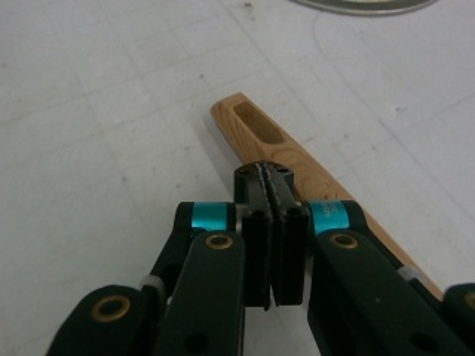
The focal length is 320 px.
Q: Distance between the spot at (322, 288) and the slotted handle at (260, 129) please
Round it. Reply in plain English.
A: Going straight from the spot at (322, 288) to the slotted handle at (260, 129) covers 6 cm.
Q: what is the distance from camera to the spot at (406, 195) minus the distance to the spot at (322, 288)
Round it. Reply in plain English.
A: The range offset of the spot at (406, 195) beyond the spot at (322, 288) is 6 cm.
Q: How much is the distance from the spot at (24, 25) to the spot at (464, 162)? Round it. Reply in plain English.
A: The vector from the spot at (24, 25) to the spot at (464, 162) has a length of 20 cm.
